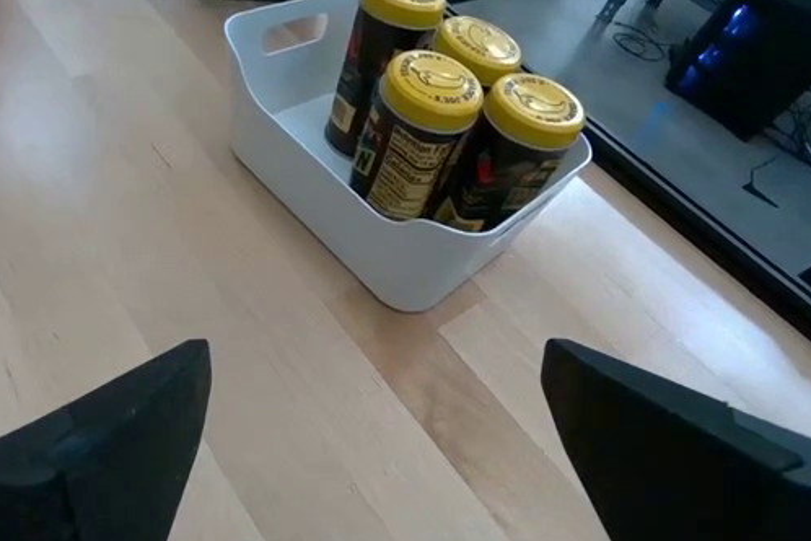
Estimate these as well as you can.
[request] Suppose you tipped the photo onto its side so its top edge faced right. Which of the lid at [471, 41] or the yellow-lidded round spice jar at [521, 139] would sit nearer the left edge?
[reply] the yellow-lidded round spice jar
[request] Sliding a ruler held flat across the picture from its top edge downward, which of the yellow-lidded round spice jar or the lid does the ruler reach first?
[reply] the lid
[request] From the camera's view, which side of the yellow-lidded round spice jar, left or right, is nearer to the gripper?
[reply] left
